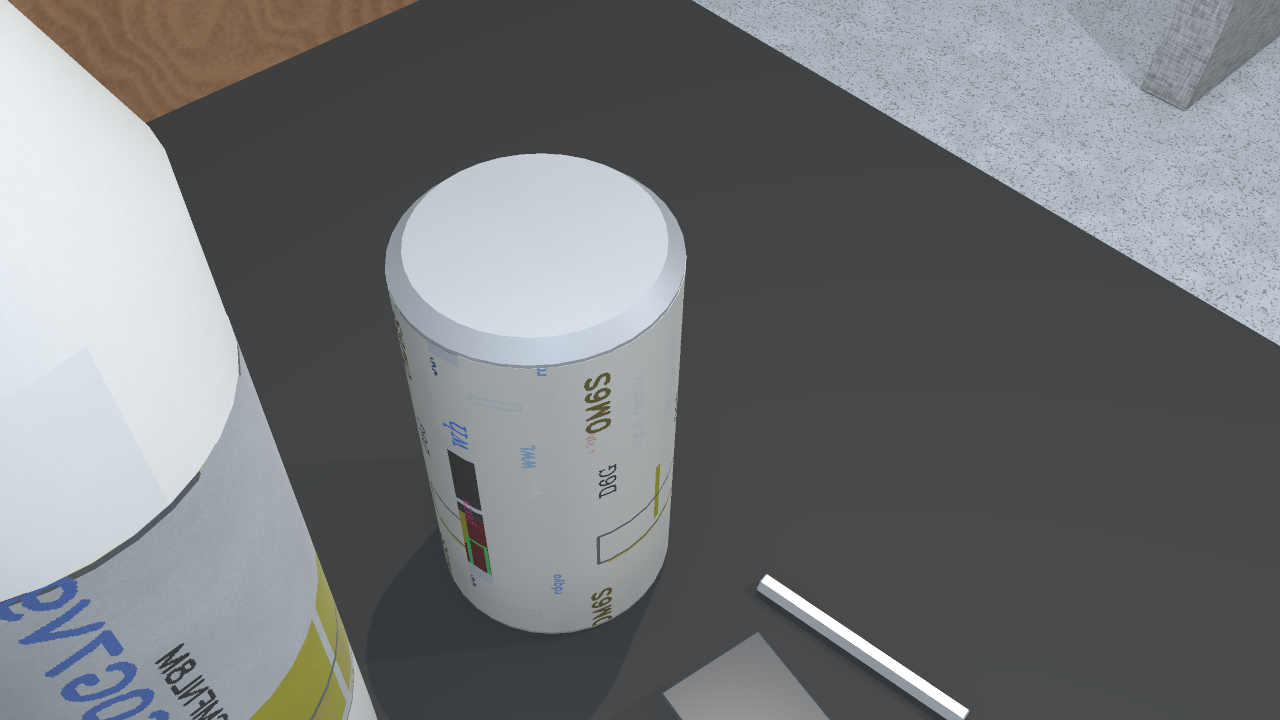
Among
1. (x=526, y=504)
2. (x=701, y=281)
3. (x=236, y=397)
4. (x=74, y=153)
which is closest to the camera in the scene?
(x=74, y=153)

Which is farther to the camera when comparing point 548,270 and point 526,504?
point 526,504

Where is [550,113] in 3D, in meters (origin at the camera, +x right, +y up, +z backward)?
(-0.037, 0.102, -0.478)

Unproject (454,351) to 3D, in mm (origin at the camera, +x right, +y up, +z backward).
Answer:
(-38, 2, -235)

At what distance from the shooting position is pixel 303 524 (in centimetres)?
23.3

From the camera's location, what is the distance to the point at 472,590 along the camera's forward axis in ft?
1.04

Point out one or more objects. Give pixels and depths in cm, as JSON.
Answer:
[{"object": "can", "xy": [544, 381], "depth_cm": 23.7}]

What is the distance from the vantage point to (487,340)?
0.764ft

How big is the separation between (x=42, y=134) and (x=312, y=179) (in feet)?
1.03

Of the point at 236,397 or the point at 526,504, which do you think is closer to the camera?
the point at 236,397

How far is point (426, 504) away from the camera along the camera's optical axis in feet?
1.15

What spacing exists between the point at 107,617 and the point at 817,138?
1.170 ft

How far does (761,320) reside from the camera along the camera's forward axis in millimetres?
403

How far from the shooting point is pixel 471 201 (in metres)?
0.26

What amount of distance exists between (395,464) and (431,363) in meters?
0.12

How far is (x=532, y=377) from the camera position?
23.5 cm

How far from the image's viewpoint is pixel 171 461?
0.554 ft

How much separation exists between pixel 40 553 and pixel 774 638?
211 mm
